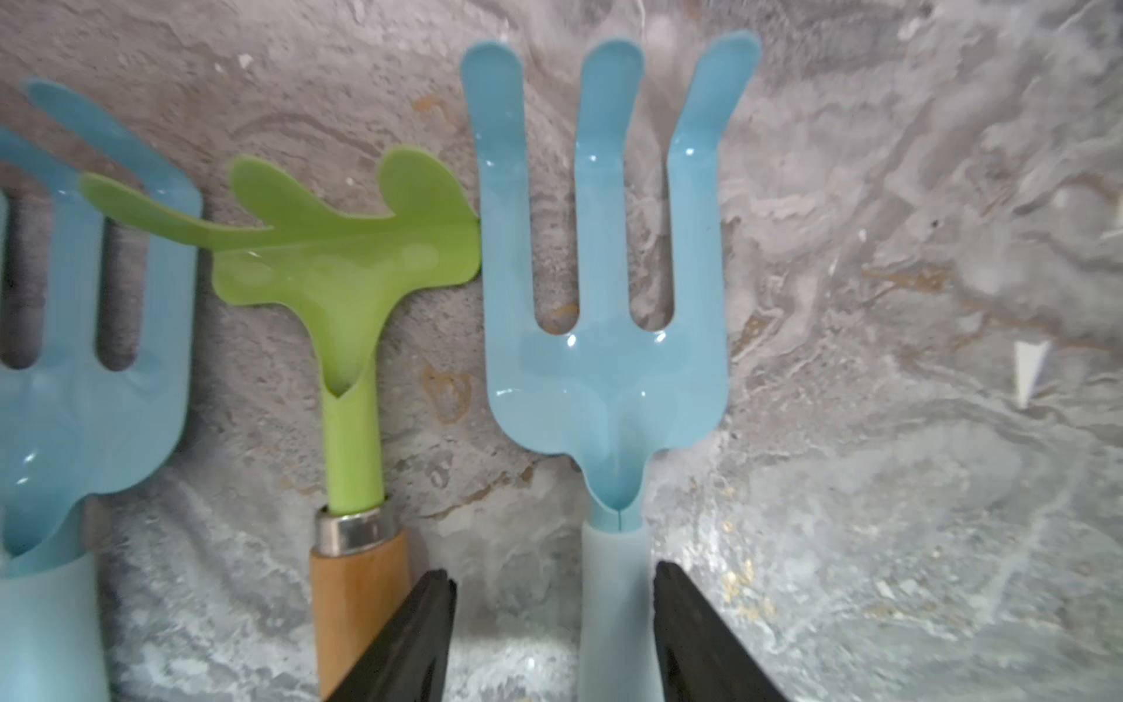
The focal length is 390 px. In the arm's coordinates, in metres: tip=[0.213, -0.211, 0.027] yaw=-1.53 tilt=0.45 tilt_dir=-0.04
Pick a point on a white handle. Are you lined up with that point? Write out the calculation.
White handle: at (617, 668)
Spot straight below the gripper: (550, 548)
Gap right in the image ~ 0.016 m
Gap up in the image ~ -0.021 m
Image right, in the arm's axes = (cos(yaw), sin(yaw)) = (cos(-1.53), sin(-1.53)) = (0.041, -0.999)
Image up, in the arm's axes = (-sin(yaw), cos(yaw)) = (0.999, 0.041)
Move = gap right * image right + gap up * image up = 0.016 * (0.041, -0.999) + (-0.021) * (0.999, 0.041) = (-0.020, -0.017) m
New position = tip + move = (0.213, -0.211) + (-0.020, -0.017) = (0.193, -0.228) m
Distance to move = sqrt((-0.020)**2 + (-0.017)**2) = 0.026 m
Lined up (within 0.02 m)? 0.026 >= 0.02, so no
